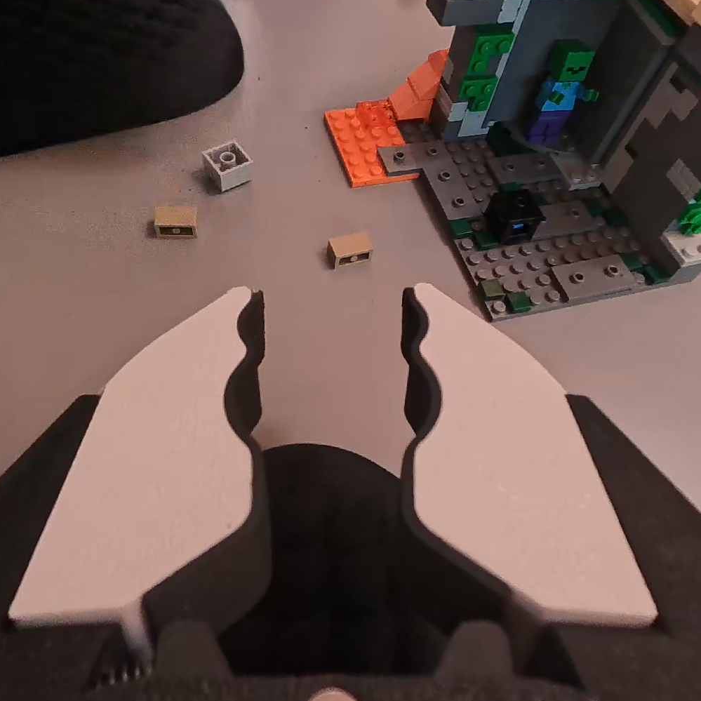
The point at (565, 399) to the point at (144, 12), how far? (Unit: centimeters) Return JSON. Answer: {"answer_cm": 27.9}
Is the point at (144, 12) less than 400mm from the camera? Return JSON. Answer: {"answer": true}
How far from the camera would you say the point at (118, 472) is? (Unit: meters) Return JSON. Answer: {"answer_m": 0.078}
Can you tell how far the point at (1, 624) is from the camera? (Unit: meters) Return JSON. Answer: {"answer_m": 0.061}
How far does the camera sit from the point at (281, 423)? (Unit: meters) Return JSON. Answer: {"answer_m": 0.192}
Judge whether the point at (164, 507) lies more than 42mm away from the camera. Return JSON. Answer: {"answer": true}
